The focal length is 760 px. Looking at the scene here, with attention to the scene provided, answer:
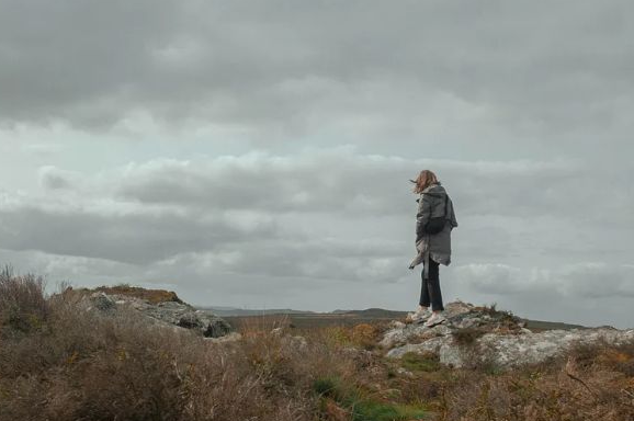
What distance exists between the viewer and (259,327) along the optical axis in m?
9.88

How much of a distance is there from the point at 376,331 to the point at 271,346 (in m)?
7.70

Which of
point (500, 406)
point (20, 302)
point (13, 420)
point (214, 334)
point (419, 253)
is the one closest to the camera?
point (13, 420)

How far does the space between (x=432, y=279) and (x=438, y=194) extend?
175 cm

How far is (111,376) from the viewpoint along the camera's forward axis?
20.0ft

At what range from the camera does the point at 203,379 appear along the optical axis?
253 inches

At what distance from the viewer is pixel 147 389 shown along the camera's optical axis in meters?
5.95

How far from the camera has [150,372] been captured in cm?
616

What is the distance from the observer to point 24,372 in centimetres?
728

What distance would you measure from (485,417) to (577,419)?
0.82m

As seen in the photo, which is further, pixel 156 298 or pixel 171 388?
pixel 156 298

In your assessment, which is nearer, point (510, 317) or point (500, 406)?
point (500, 406)

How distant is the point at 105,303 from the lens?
11771 millimetres

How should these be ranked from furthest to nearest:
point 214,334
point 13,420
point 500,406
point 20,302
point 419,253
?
point 419,253 → point 214,334 → point 20,302 → point 500,406 → point 13,420

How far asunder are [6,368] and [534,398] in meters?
5.06

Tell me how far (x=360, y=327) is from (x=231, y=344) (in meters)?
7.83

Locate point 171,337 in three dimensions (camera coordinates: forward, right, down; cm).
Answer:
(775, -148, 129)

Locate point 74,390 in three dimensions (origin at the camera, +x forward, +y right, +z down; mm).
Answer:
(6047, -1933, 1436)

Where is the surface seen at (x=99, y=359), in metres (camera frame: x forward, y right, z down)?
(6.48, -1.86, 1.27)

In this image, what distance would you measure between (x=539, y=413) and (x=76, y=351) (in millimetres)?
4468

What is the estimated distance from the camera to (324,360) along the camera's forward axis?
8.85 m

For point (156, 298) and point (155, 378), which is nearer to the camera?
point (155, 378)

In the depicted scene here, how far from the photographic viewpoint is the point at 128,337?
298 inches
